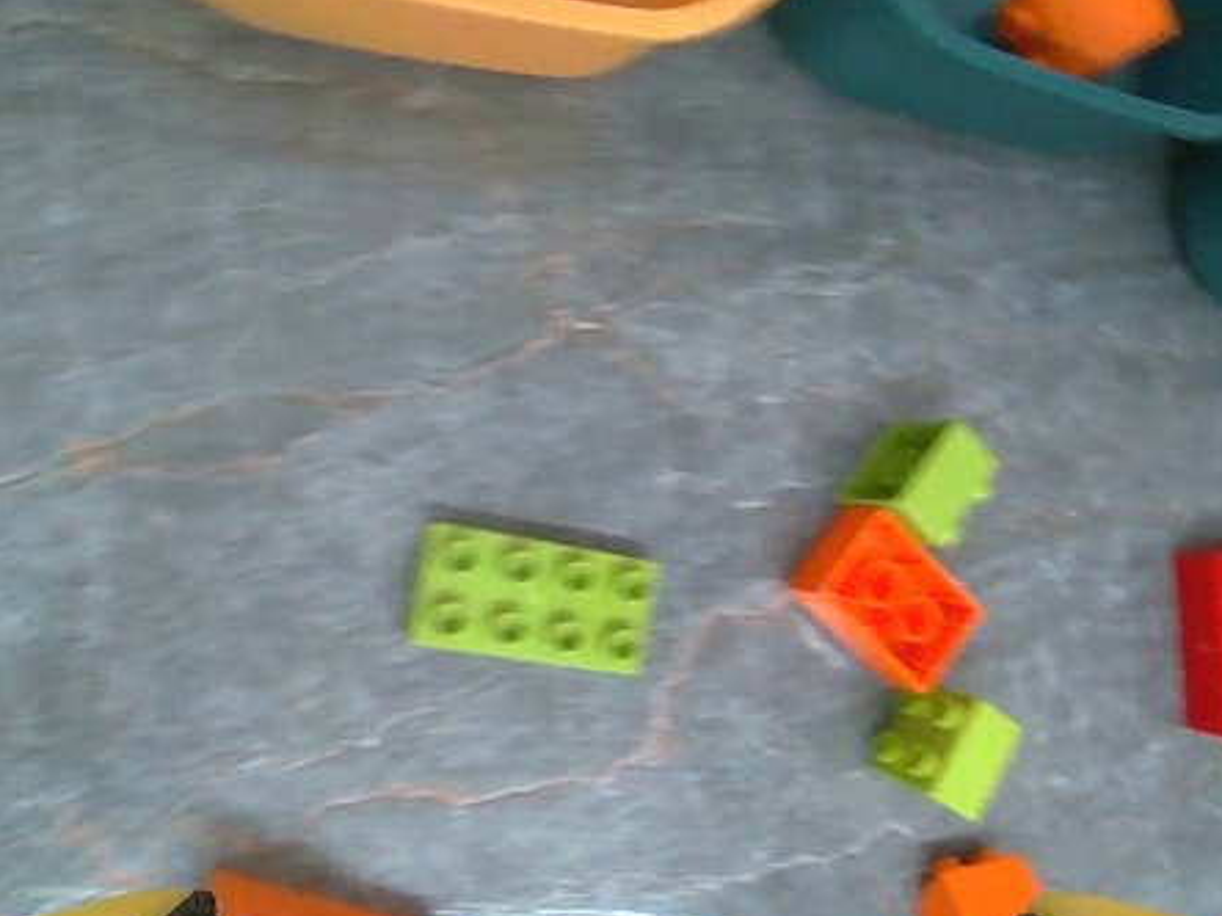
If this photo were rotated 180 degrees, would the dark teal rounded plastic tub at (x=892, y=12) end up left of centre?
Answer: yes
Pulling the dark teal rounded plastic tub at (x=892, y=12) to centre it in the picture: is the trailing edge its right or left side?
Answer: right
